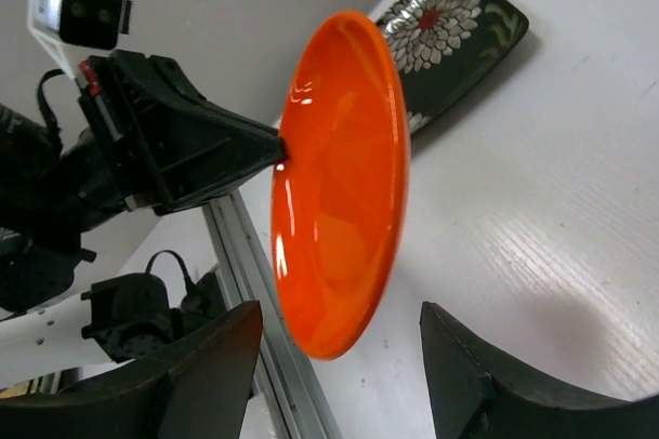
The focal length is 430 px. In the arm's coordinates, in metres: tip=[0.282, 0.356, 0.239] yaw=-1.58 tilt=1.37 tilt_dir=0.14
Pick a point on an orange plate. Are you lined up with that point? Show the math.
Orange plate: pixel (342, 181)
Spot straight below the gripper: (353, 317)
Offset right in the picture ~ -0.018 m
Offset up in the picture ~ 0.076 m
Picture right, in the arm's axes = (cos(yaw), sin(yaw)) = (cos(-1.58), sin(-1.58)) = (-0.009, -1.000)
Picture up, in the arm's axes = (-sin(yaw), cos(yaw)) = (1.000, -0.009)
Move = offset right * picture right + offset up * picture up = -0.018 * (-0.009, -1.000) + 0.076 * (1.000, -0.009) = (0.076, 0.017) m
Target = tip + move = (0.282, 0.356) + (0.076, 0.017) = (0.358, 0.373) m
Distance to move = sqrt(0.076**2 + 0.017**2) = 0.078 m
Lined up (within 0.02 m)? 0.078 >= 0.02, so no
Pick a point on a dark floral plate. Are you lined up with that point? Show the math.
Dark floral plate: pixel (446, 43)
Spot straight below the gripper: (353, 317)
Offset right in the picture ~ -0.015 m, ignoring height (the point only appears right of the landing spot because of the viewpoint)
Offset up in the picture ~ 0.357 m
Picture right, in the arm's axes = (cos(yaw), sin(yaw)) = (cos(-1.58), sin(-1.58)) = (-0.009, -1.000)
Picture up, in the arm's axes = (-sin(yaw), cos(yaw)) = (1.000, -0.009)
Move = offset right * picture right + offset up * picture up = -0.015 * (-0.009, -1.000) + 0.357 * (1.000, -0.009) = (0.357, 0.012) m
Target = tip + move = (0.282, 0.356) + (0.357, 0.012) = (0.639, 0.368) m
Distance to move = sqrt(0.357**2 + 0.012**2) = 0.357 m
Lined up (within 0.02 m)? 0.357 >= 0.02, so no
